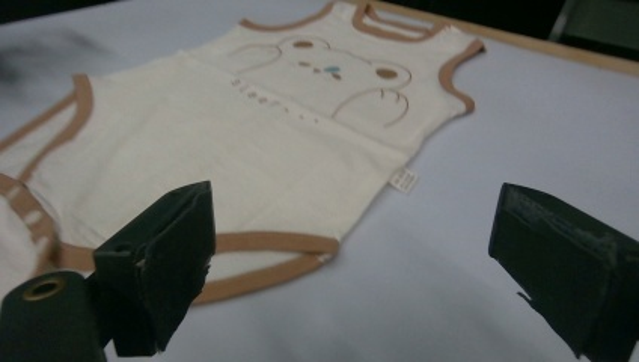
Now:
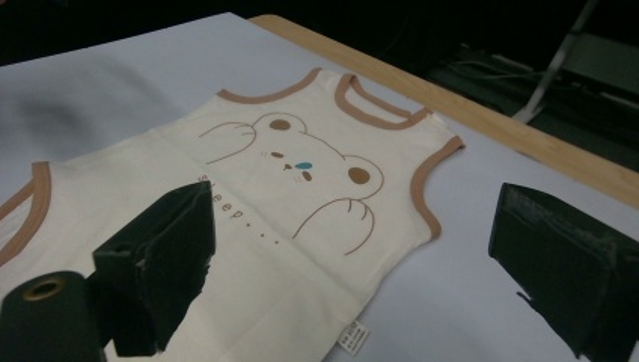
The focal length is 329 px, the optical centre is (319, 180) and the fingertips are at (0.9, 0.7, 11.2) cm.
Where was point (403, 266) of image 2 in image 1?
[442, 130]
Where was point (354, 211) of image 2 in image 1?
[388, 97]
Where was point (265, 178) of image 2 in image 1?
[297, 79]
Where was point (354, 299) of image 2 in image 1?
[400, 152]
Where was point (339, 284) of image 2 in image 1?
[383, 144]
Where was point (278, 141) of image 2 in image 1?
[303, 55]
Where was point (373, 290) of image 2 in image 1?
[417, 146]
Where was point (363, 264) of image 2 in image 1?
[403, 130]
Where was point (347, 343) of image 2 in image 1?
[399, 183]
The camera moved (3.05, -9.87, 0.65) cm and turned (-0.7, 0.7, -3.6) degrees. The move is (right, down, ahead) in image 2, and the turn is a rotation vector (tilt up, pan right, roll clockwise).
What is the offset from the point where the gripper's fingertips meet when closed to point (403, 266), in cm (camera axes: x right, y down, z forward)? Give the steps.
Match in image 1: (442, 130)
Lens distortion: small
Corrected for the turn = (442, 130) rotated by (0.7, -0.7, 3.6) degrees = (441, 134)
Shift in y = 134 - 266 = -132 px
Pixels from centre = 134 - 180 = -46 px
Depth = (focal length * move down - pixels from centre * move ahead) / shift = (329 * (-9.87) - (-46) * 0.65) / (-132) = (-3247.23 - (-29.9)) / (-132) = -3217.33 / (-132) = 24.4 cm
Right of the camera = (x - centre x) * depth / focal length = (403 - 319) * 24.4 / 329 = 6.2 cm
Down from the camera = (y - centre y) * depth / focal length = (266 - 180) * 24.4 / 329 = 6.4 cm
Offset = (right, down, depth) - fingertips = (6.2, 6.4, 24.4) - (0.9, 0.7, 11.2) = (5.3, 5.7, 13.2) cm
Would closing now pinch that exact spot? no
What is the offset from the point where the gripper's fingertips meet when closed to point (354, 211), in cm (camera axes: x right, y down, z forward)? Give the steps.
Match in image 1: (388, 97)
Lens distortion: small
Corrected for the turn = (388, 97) rotated by (0.7, -0.7, 3.6) degrees = (389, 97)
Shift in y = 97 - 211 = -114 px
Pixels from centre = 97 - 180 = -83 px
Depth = (focal length * move down - pixels from centre * move ahead) / shift = (329 * (-9.87) - (-83) * 0.65) / (-114) = (-3247.23 - (-53.95)) / (-114) = -3193.28 / (-114) = 28.0 cm
Right of the camera = (x - centre x) * depth / focal length = (354 - 319) * 28.0 / 329 = 3.0 cm
Down from the camera = (y - centre y) * depth / focal length = (211 - 180) * 28.0 / 329 = 2.6 cm
Offset = (right, down, depth) - fingertips = (3.0, 2.6, 28.0) - (0.9, 0.7, 11.2) = (2.1, 1.9, 16.8) cm
Would closing now pinch that exact spot? no
